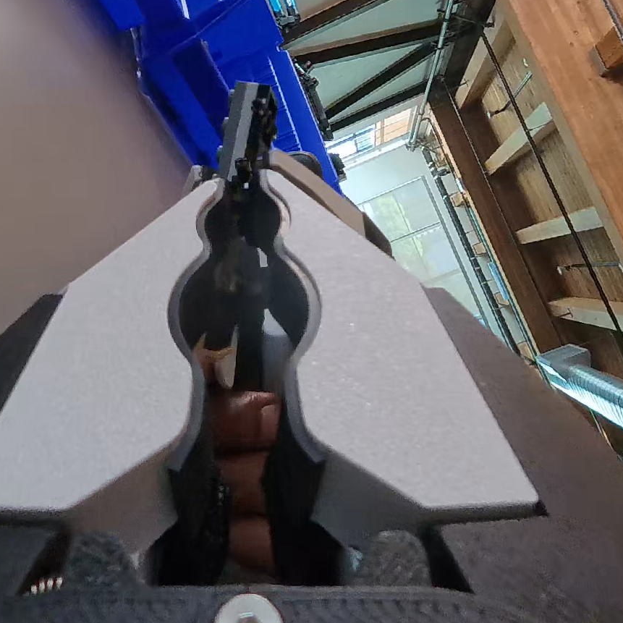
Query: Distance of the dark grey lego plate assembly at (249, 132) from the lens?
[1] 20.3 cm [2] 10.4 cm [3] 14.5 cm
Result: [3]
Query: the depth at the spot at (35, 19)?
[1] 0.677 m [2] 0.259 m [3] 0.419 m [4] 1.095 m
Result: [2]
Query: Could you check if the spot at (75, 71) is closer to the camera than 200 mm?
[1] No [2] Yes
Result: [1]
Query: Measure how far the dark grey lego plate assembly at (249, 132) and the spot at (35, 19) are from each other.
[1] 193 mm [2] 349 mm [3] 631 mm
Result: [1]
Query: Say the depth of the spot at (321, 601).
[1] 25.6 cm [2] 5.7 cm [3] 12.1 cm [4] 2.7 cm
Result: [2]
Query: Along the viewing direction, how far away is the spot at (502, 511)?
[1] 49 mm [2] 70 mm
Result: [2]
